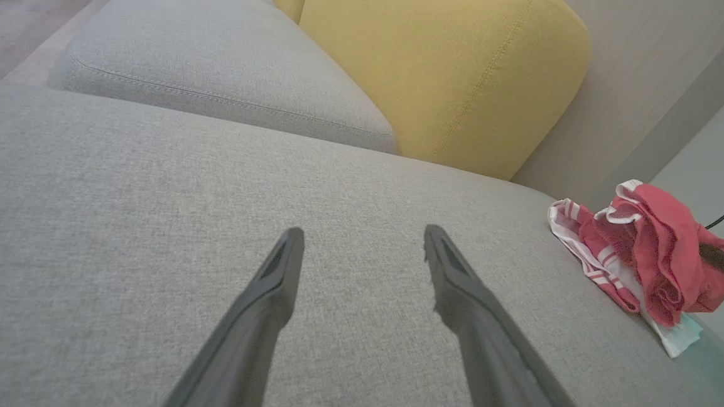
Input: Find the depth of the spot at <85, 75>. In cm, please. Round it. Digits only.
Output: 37
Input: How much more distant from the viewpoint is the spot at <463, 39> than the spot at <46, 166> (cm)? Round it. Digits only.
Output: 41
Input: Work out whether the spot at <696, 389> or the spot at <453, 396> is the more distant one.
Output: spot at <696, 389>
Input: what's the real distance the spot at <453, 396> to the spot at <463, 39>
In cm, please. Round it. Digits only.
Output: 61
